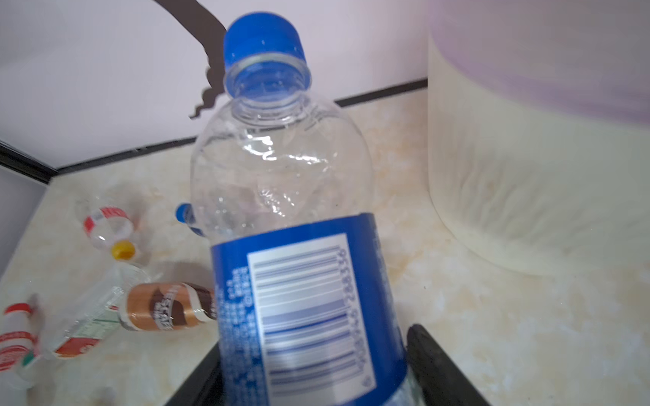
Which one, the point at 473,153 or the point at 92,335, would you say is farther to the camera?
the point at 92,335

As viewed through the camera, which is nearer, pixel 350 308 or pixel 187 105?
pixel 350 308

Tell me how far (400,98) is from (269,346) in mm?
437

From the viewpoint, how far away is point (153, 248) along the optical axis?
1.462 ft

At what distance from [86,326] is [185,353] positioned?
14.1 centimetres

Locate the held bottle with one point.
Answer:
(287, 183)

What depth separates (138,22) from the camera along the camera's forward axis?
0.379 metres

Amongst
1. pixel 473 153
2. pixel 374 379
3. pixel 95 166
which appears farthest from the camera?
pixel 95 166

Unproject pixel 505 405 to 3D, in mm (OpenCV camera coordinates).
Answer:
(173, 181, 248)

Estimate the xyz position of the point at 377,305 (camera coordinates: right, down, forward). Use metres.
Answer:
(0.014, 0.026, 0.070)

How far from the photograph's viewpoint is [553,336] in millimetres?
257

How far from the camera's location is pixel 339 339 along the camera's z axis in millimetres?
63

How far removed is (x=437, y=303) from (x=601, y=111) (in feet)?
0.807

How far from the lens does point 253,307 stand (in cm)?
6.4

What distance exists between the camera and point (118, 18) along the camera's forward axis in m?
0.373

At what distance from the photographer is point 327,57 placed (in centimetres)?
42.9

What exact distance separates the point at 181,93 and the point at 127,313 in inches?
14.10

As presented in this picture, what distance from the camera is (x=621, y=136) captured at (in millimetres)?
98
